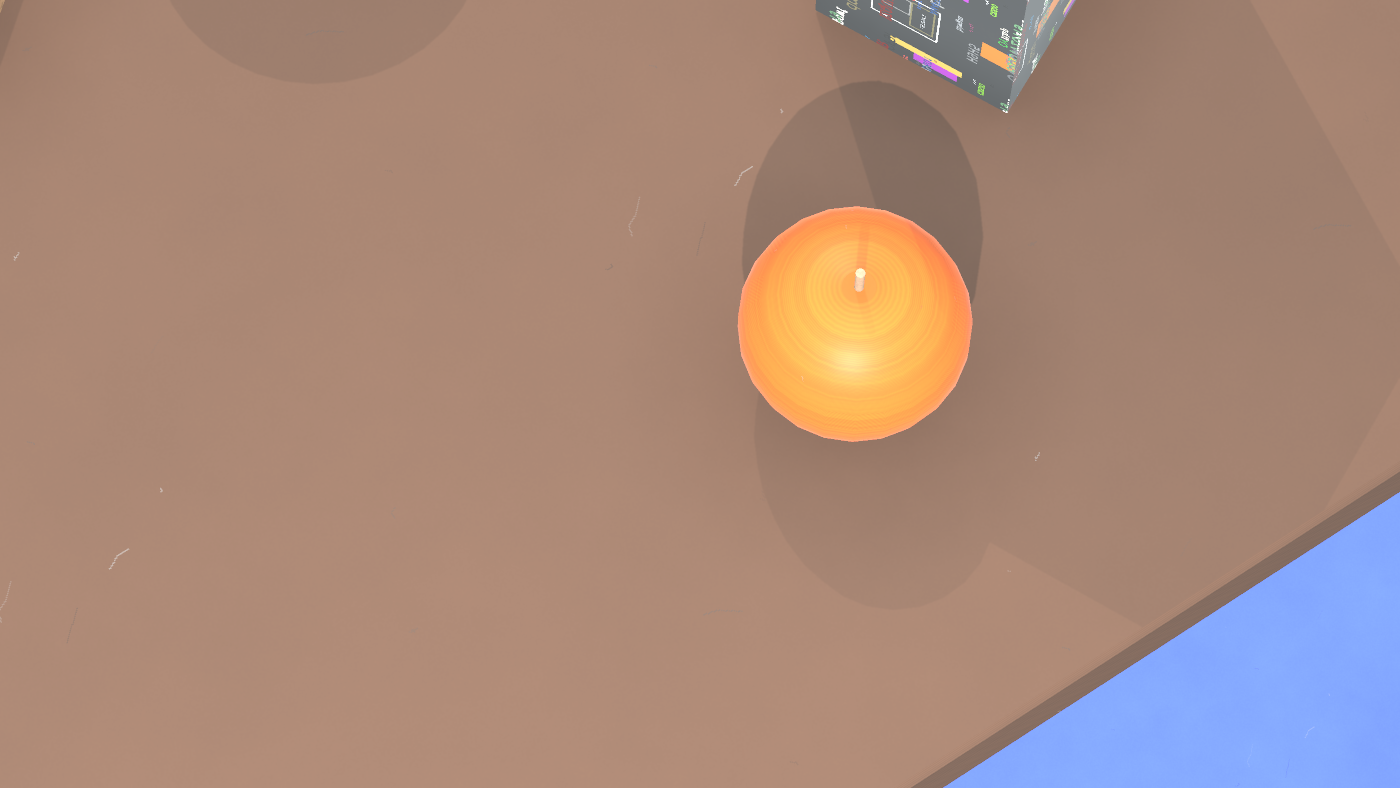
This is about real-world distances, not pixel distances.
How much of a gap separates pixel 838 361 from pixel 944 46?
0.354 ft

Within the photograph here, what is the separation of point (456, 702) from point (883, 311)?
0.151 meters

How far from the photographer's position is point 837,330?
1.204m

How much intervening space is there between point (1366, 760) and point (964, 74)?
921mm

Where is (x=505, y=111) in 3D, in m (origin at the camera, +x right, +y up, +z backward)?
(-0.053, 0.077, -1.282)

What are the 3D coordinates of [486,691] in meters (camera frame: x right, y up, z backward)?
(-0.055, -0.077, -1.229)

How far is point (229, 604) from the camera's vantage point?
1.236 meters

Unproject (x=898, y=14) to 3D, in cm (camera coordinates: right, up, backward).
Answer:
(5.3, 10.1, -126.3)

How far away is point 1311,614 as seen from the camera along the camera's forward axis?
2.152 m

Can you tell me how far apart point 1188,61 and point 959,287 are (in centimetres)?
11.3

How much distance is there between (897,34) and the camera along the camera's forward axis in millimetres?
1275

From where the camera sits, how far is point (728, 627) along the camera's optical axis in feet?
4.052

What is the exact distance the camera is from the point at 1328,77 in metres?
1.287

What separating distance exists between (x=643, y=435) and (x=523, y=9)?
127 mm

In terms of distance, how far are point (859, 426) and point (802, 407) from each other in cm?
1.6

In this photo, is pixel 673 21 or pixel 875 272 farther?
pixel 673 21

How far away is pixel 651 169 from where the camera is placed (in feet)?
4.188

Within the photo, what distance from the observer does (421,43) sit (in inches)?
50.71

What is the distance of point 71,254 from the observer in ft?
4.159
